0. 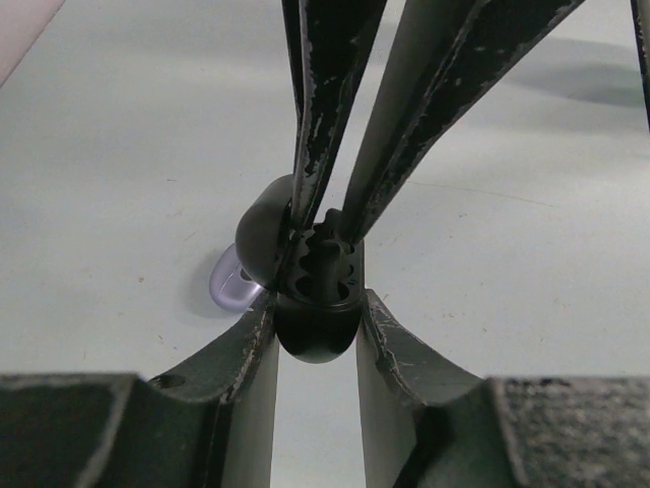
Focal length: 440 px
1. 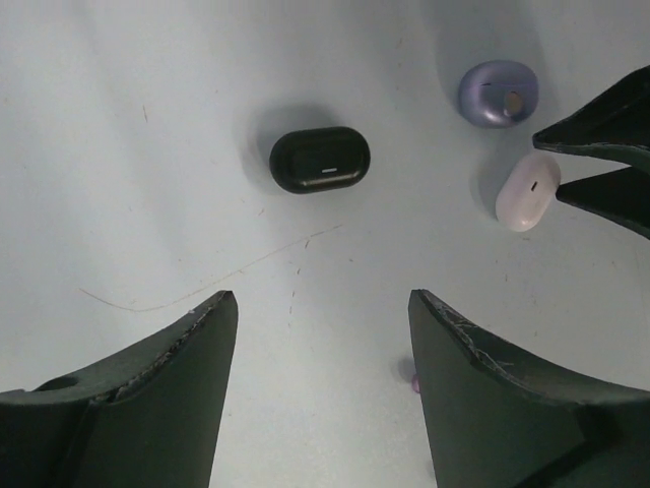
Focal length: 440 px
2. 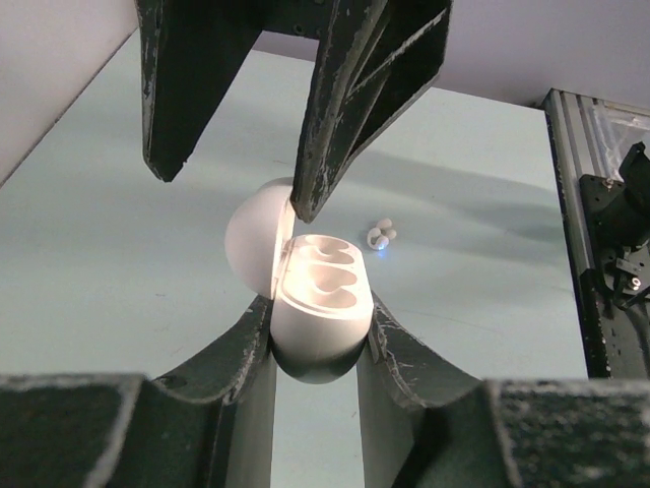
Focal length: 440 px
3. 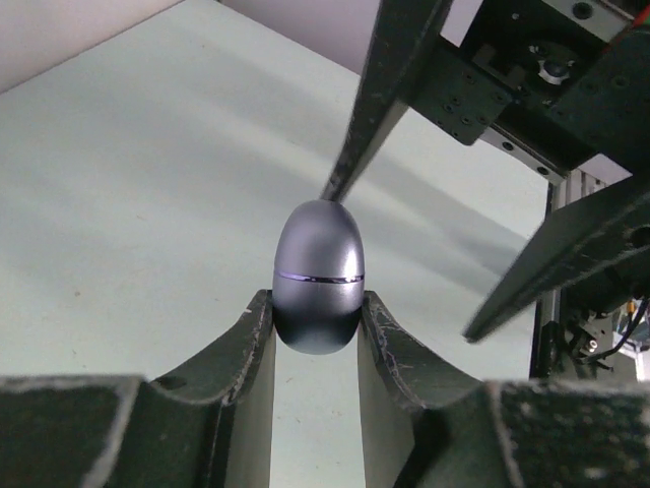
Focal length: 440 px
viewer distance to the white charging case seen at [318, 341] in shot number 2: 0.10m
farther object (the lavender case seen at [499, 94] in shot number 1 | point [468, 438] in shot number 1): The lavender case seen at [499, 94] in shot number 1
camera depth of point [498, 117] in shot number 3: 0.20m
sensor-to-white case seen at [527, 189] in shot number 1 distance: 0.33m
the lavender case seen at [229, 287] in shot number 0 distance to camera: 0.35m
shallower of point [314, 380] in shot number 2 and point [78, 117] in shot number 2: Point [314, 380] in shot number 2
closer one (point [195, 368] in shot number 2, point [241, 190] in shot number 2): Point [195, 368] in shot number 2
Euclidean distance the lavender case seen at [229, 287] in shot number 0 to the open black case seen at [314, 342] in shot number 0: 0.25m
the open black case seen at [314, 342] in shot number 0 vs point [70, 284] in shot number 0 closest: The open black case seen at [314, 342] in shot number 0
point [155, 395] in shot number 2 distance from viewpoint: 0.04m
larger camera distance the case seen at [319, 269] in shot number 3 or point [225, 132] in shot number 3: Point [225, 132] in shot number 3
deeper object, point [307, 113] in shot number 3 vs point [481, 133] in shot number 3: Point [307, 113] in shot number 3
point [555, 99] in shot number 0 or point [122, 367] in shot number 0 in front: Point [122, 367] in shot number 0
